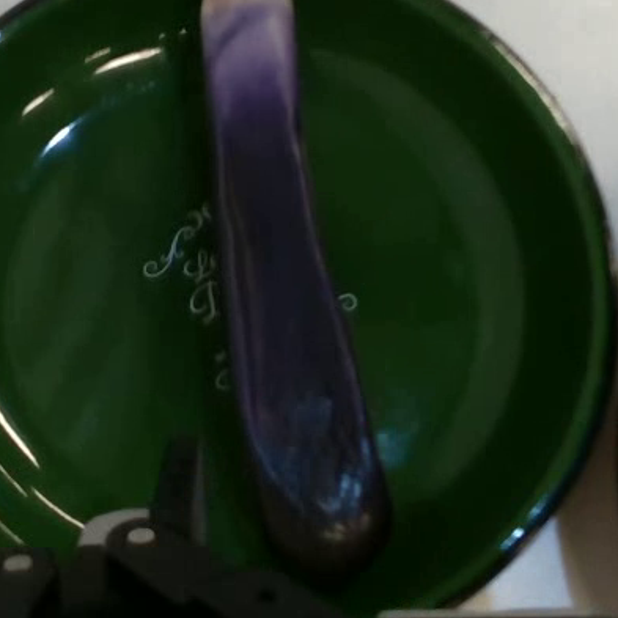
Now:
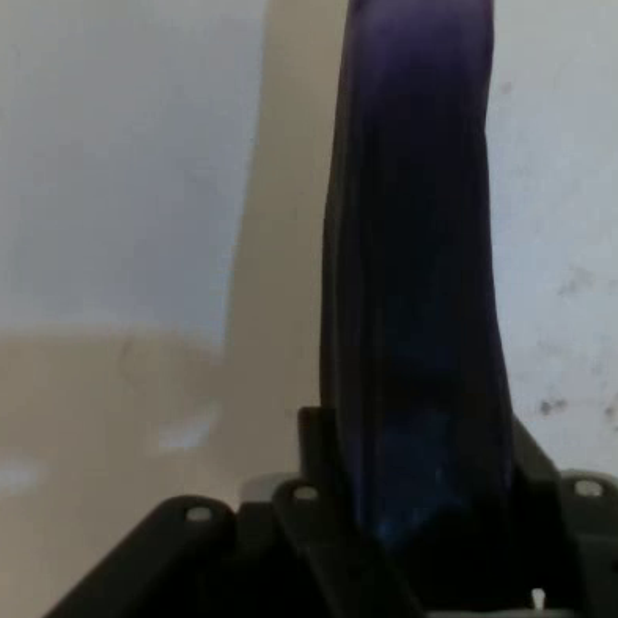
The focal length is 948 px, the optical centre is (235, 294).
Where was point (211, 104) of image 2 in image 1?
out of view
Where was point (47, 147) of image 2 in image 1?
out of view
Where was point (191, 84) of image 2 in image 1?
out of view
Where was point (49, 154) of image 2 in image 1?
out of view
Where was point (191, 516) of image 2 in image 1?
on the gripper
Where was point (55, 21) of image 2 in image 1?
out of view
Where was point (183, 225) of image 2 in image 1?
out of view
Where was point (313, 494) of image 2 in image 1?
on the gripper
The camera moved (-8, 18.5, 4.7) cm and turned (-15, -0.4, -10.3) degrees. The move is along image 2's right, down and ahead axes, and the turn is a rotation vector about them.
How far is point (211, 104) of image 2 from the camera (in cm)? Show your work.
Match in image 1: out of view, so can't triangulate
Depth: about 25.3 cm
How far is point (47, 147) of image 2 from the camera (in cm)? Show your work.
Match in image 1: out of view, so can't triangulate
Depth: about 25.3 cm
